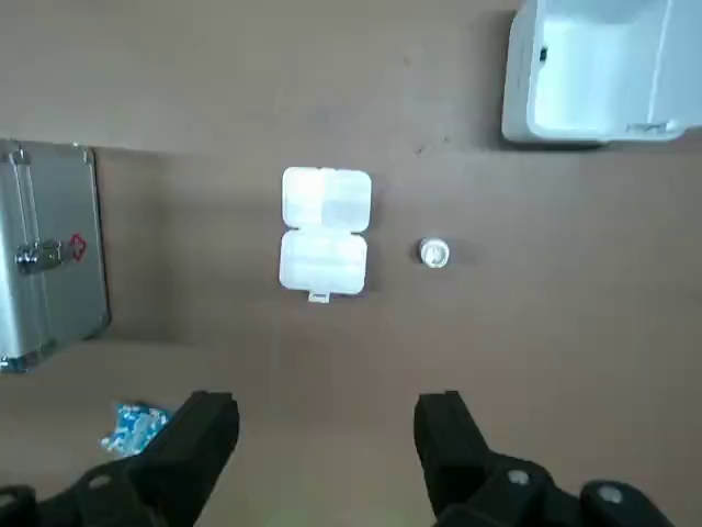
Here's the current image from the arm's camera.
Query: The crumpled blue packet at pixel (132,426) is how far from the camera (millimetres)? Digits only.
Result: 612
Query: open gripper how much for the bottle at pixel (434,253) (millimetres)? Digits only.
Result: 38
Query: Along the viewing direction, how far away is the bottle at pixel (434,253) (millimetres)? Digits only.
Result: 507
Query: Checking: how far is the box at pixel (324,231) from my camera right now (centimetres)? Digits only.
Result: 53.9
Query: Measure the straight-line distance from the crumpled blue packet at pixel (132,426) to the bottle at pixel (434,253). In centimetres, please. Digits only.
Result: 49.8
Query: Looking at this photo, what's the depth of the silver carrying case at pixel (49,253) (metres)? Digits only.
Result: 0.471
